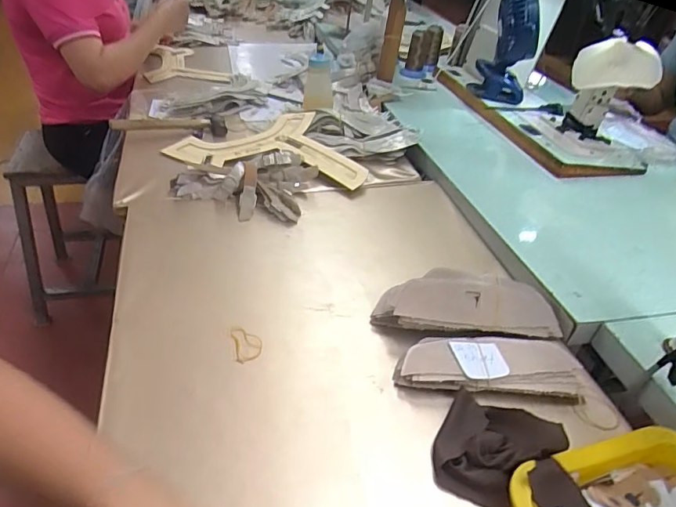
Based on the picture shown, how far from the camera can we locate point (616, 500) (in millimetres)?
420

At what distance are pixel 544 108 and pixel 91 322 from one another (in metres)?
1.38

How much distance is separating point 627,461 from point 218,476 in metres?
0.37

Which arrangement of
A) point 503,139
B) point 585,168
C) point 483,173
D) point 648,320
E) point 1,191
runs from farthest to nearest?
point 1,191 → point 483,173 → point 503,139 → point 585,168 → point 648,320

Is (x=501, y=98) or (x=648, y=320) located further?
(x=501, y=98)

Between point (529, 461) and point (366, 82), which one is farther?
point (366, 82)

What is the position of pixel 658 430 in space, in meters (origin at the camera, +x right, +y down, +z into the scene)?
(0.294, 0.163, 0.466)

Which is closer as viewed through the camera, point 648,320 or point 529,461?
point 529,461

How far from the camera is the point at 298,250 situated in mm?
695

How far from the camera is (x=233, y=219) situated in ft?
2.39

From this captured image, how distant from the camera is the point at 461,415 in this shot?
1.617 feet

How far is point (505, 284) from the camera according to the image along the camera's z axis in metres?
0.59

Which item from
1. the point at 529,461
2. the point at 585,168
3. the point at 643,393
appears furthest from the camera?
the point at 585,168

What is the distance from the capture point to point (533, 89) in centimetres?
132.7

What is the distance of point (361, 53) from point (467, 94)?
26.8 cm

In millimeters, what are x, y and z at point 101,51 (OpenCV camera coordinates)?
(-482, -411, 965)

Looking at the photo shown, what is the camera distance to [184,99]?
1.02m

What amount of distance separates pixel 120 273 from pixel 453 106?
824 millimetres

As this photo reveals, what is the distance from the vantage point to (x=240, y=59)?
4.339 feet

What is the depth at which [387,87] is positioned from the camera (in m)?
1.11

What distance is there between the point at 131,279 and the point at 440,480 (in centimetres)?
42.9

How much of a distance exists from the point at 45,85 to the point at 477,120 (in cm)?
95.2

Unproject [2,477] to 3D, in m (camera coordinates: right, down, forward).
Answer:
(-0.209, 0.140, 0.288)
